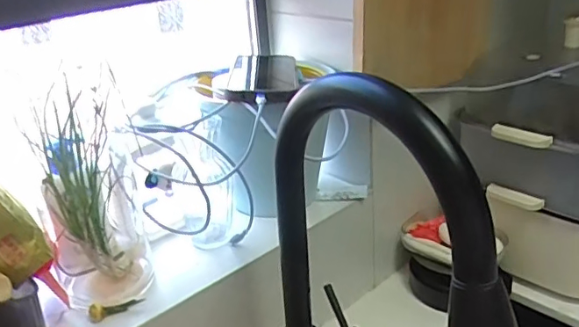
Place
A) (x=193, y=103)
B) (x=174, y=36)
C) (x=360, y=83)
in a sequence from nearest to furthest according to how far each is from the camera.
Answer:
(x=360, y=83) → (x=193, y=103) → (x=174, y=36)

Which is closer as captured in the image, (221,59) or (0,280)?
(0,280)

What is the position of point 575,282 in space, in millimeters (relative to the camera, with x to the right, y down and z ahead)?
(381, 159, 726)

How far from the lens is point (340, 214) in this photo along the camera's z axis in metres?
0.703

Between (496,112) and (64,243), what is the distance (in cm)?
61.1

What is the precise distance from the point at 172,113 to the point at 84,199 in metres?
0.171

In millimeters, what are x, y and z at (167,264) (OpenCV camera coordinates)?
(-138, 113, 614)

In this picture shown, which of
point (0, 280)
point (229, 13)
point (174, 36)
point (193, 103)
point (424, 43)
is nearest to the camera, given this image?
point (0, 280)

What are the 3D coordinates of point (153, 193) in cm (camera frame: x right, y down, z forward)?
(-17.0, 3.8, 68.3)

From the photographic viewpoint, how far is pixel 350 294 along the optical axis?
2.567 ft

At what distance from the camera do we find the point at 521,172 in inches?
27.74

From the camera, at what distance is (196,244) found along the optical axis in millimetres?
646

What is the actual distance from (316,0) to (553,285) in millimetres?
496

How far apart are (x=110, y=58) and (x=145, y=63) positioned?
0.197 feet

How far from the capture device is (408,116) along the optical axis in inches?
13.41

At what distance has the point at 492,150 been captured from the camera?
70.1cm

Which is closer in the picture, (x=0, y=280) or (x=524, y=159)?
(x=0, y=280)

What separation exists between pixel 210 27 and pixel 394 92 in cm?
53.9

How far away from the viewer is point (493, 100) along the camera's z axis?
2.509ft

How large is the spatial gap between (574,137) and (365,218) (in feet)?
0.932

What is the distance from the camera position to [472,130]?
2.376 ft

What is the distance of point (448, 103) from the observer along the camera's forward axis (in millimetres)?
778

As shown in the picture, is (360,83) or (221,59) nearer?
(360,83)
